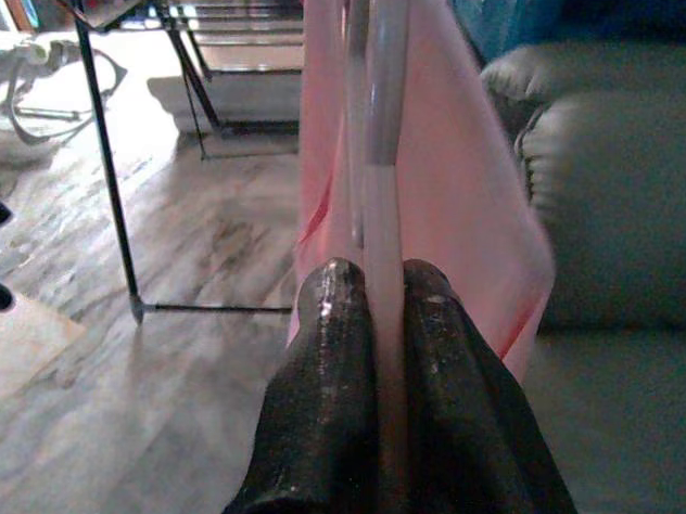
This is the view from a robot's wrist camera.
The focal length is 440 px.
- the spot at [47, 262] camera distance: 1079 millimeters.
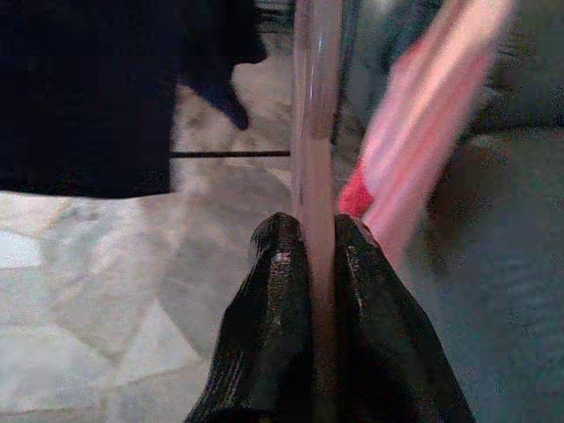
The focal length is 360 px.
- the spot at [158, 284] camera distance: 781 millimeters.
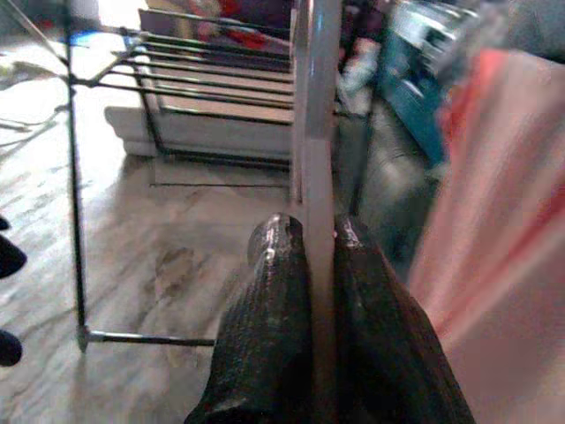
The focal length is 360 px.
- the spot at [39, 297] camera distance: 860 millimeters.
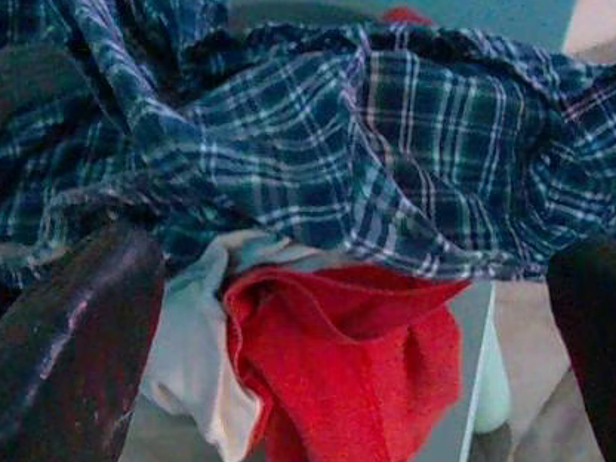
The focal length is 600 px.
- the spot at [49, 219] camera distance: 230 millimeters.
